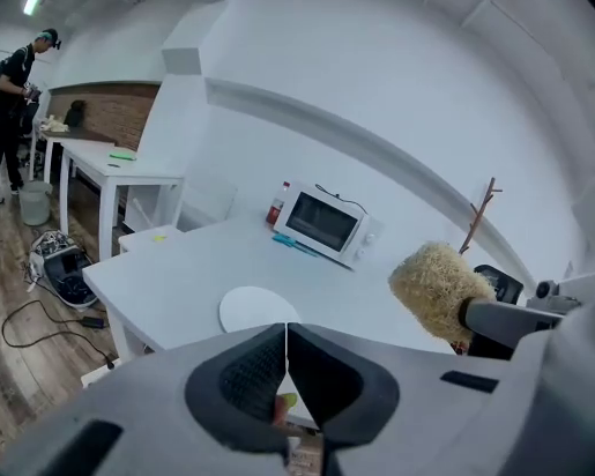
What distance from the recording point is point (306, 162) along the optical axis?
1123 millimetres

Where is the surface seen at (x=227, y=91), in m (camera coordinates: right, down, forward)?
(-0.513, -1.114, 1.029)

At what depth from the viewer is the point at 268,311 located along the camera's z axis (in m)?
0.298

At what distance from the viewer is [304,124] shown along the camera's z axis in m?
1.069

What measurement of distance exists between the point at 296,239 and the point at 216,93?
1.322 m

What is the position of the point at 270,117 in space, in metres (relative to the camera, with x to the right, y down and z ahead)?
(-0.175, -0.848, 1.071)

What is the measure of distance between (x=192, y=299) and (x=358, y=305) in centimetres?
45.1

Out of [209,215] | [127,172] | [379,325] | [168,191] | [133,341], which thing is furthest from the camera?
[168,191]

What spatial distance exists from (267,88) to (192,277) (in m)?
1.203

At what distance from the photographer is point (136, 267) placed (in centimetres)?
22.9

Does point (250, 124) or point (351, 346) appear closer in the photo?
point (351, 346)

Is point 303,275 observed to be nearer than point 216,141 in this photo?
Yes

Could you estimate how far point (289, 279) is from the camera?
0.458 meters

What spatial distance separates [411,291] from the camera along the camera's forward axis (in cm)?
12.3

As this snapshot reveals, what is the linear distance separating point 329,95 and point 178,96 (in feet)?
3.527

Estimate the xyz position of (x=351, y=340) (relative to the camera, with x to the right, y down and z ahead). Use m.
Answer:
(0.030, 0.055, 0.084)

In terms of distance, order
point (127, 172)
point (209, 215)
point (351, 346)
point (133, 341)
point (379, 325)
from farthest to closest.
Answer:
point (209, 215)
point (127, 172)
point (379, 325)
point (133, 341)
point (351, 346)

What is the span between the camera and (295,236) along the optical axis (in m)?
0.751

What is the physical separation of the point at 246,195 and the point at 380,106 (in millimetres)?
1066

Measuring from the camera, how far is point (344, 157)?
110.1cm

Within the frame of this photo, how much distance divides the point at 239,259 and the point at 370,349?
1.322 ft

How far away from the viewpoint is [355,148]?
1.082 metres

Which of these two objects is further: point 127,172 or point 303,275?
point 127,172
